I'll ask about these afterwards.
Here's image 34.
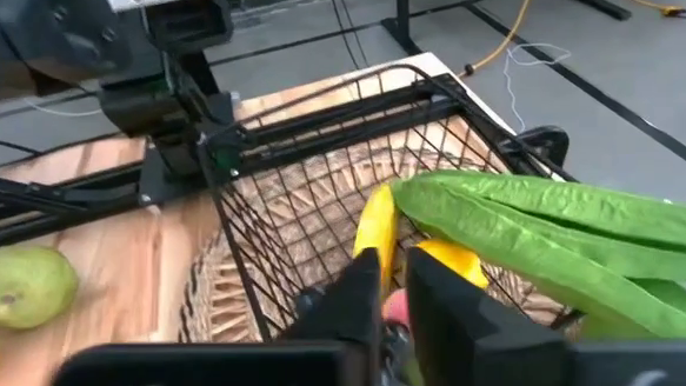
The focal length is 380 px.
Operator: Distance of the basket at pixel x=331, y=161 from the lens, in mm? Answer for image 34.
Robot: 479
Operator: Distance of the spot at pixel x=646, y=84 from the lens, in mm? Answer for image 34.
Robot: 1860
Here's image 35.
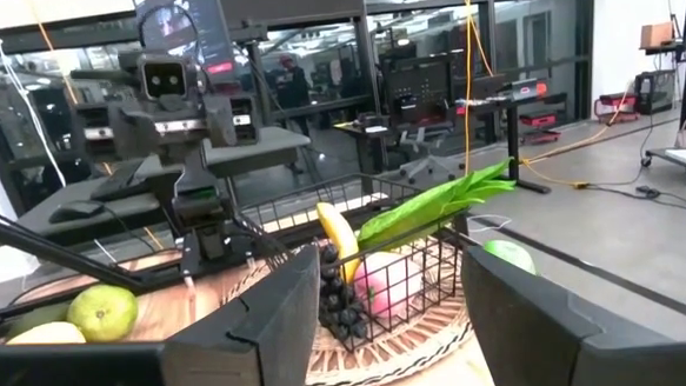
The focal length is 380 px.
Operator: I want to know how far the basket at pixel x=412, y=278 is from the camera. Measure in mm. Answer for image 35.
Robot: 436
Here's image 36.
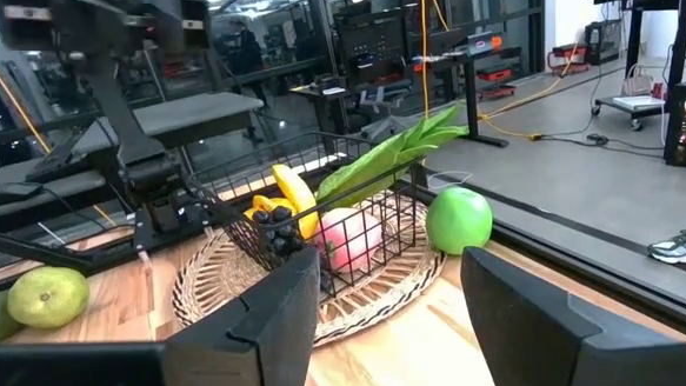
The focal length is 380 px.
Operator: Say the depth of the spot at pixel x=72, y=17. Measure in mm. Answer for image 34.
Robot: 172
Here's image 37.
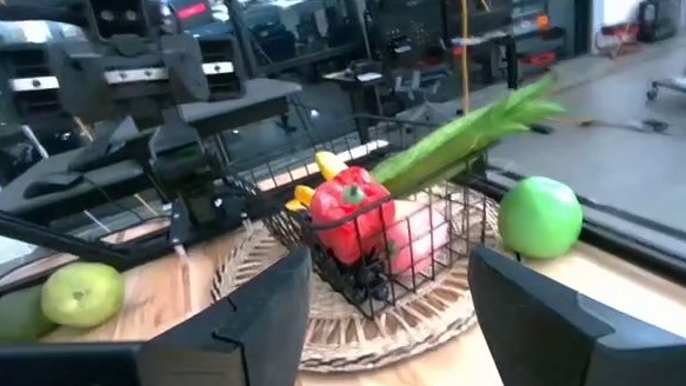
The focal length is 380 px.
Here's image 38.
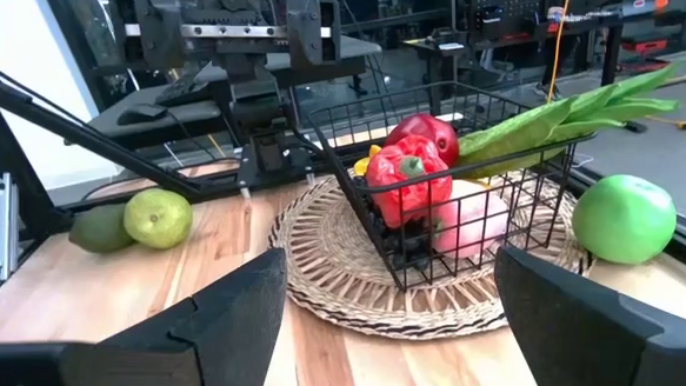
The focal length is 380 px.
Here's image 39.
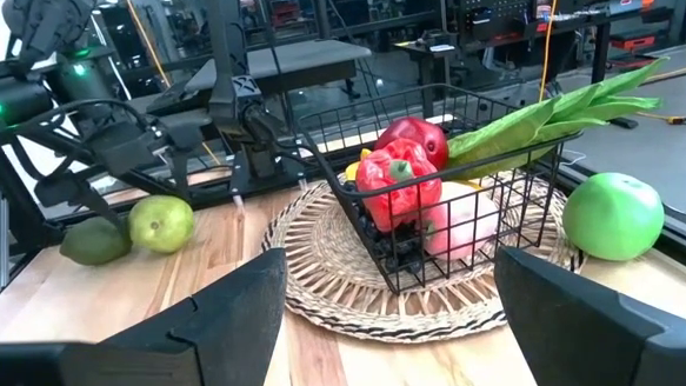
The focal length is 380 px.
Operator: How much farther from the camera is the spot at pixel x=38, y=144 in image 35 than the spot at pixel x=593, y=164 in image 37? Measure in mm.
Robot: 979
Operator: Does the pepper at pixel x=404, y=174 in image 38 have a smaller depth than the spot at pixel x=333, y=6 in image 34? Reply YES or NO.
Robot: YES
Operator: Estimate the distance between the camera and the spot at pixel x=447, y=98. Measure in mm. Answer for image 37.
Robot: 3662
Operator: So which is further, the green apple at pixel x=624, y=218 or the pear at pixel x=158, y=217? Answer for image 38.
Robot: pear
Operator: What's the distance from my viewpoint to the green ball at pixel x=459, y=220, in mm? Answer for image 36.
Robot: 439
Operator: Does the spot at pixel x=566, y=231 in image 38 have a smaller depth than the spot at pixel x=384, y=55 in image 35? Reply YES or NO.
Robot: YES
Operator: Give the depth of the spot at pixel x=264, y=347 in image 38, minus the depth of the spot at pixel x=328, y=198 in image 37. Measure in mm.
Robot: -244
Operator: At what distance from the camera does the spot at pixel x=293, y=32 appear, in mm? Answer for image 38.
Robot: 344
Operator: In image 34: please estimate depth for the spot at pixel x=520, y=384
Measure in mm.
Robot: 45
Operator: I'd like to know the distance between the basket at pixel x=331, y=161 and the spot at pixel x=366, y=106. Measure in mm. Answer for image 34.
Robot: 109
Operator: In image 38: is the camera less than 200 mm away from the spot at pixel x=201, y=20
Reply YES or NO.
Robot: NO
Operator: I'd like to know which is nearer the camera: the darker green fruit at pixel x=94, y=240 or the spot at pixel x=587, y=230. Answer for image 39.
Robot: spot at pixel x=587, y=230
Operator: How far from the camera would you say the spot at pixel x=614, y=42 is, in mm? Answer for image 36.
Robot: 4562
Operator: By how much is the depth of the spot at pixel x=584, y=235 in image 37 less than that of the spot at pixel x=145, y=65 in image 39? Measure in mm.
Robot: 2977
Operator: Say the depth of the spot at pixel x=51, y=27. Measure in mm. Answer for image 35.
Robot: 3072
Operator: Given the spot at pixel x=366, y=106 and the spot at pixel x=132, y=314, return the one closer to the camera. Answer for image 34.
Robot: spot at pixel x=132, y=314
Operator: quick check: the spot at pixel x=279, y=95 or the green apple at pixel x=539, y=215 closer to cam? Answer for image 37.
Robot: green apple at pixel x=539, y=215
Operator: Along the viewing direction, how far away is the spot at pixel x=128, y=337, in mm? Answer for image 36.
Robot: 454
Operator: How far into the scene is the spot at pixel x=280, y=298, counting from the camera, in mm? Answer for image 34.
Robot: 357
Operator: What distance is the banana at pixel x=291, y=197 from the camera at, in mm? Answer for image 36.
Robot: 546
